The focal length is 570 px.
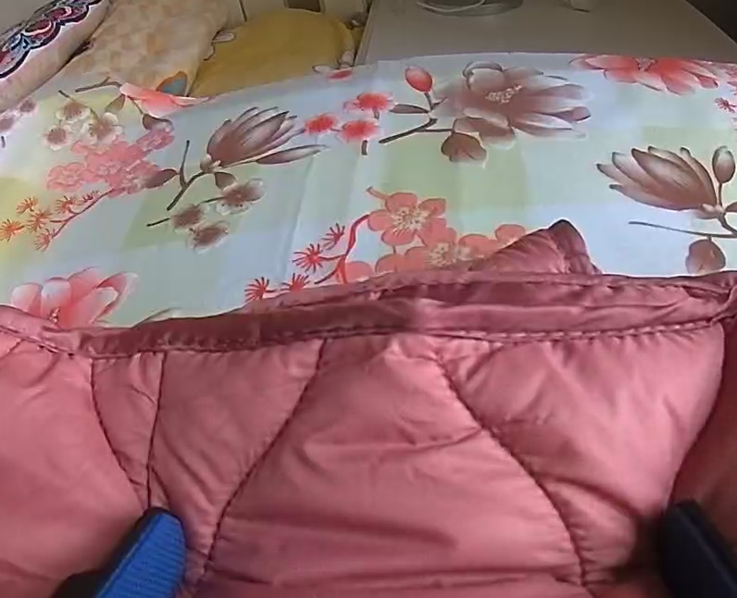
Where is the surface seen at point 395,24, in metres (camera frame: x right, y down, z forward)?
(0.032, -0.396, 0.756)

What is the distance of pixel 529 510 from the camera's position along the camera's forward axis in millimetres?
96

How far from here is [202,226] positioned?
23.1 centimetres

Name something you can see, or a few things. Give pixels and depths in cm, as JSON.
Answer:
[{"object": "bedsheet", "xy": [516, 153], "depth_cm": 22.7}]

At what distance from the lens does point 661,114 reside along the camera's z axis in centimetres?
23.4

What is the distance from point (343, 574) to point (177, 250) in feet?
0.541

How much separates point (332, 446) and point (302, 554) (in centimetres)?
2.1

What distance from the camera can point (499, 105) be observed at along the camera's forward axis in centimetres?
25.5

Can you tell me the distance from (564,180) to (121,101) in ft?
0.872

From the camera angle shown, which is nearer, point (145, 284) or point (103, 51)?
point (145, 284)

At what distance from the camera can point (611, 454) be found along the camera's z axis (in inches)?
3.91

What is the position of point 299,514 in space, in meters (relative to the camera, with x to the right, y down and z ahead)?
(-0.013, 0.040, 0.101)

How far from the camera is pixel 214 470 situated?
0.370ft

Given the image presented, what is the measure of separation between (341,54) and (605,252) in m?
0.644

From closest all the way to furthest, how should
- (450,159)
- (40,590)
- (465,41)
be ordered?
(40,590) → (450,159) → (465,41)

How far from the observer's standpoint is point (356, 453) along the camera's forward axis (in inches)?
4.11

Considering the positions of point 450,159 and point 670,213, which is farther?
point 450,159

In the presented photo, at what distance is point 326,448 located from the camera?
106mm
